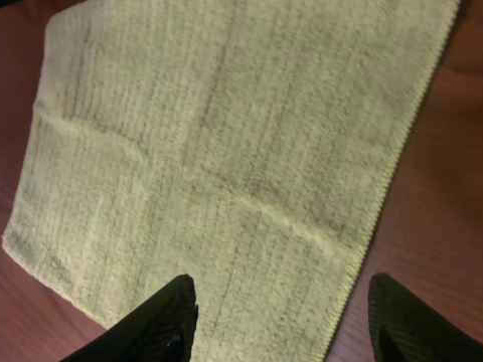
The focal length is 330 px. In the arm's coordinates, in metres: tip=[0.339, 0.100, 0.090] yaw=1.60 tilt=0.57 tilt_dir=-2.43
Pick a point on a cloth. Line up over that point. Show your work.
Cloth: at (225, 109)
Where the gripper would land: (343, 241)
Error right in the picture ≈ -0.079 m
Error up in the picture ≈ 0.082 m
Picture right, in the arm's axes = (cos(yaw), sin(yaw)) = (cos(1.60), sin(1.60)) = (-0.029, 1.000)
Picture up, in the arm's axes = (-sin(yaw), cos(yaw)) = (-1.000, -0.029)
Move = error right * picture right + error up * picture up = -0.079 * (-0.029, 1.000) + 0.082 * (-1.000, -0.029) = (-0.080, -0.081) m
Goal = tip + move = (0.339, 0.100) + (-0.080, -0.081) = (0.259, 0.019) m
Distance to move = sqrt((-0.080)^2 + (-0.081)^2) = 0.114 m
Lined up before moving (within 0.02 m)? 0.114 >= 0.02, so no
